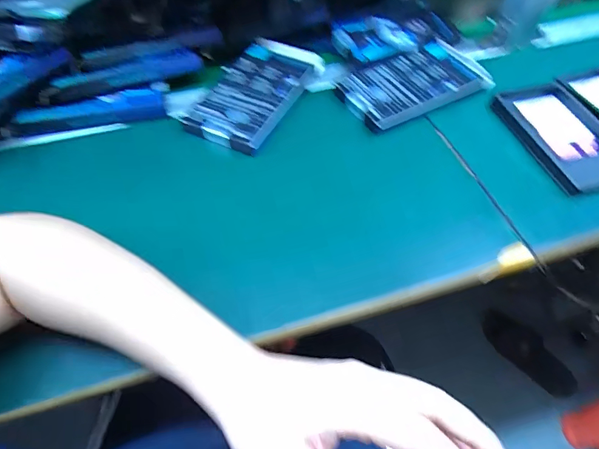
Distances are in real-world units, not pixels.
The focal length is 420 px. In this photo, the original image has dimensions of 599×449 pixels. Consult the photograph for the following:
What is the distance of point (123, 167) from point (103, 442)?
1.006ft

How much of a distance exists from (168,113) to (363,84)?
9.52 inches

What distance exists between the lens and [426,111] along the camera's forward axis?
19.22 inches

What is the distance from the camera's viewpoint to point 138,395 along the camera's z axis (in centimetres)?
40.4

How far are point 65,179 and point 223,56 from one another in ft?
0.858

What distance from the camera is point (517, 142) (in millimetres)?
484

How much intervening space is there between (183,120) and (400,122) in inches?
9.96

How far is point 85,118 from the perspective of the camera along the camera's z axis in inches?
18.98

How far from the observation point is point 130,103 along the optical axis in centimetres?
50.2

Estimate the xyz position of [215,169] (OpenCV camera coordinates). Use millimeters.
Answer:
(-102, -67, 506)

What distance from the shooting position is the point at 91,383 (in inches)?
12.41

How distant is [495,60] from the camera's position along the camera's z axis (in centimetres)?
58.7

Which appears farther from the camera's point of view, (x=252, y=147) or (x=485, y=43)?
(x=485, y=43)

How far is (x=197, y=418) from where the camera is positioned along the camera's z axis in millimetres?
415

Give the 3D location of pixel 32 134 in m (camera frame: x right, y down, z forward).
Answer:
(-0.308, -0.104, 0.481)

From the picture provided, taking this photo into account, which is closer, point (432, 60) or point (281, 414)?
point (281, 414)

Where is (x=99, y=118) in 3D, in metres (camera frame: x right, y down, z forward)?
(-0.233, -0.124, 0.486)

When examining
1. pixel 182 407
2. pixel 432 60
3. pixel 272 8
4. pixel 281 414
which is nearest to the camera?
pixel 281 414

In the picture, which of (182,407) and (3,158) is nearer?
(182,407)

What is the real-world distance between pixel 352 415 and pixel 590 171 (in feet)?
1.288

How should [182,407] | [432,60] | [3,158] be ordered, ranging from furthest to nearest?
[432,60]
[3,158]
[182,407]

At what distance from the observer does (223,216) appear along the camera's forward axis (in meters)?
0.564

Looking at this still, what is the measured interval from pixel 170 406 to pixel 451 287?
0.291 metres
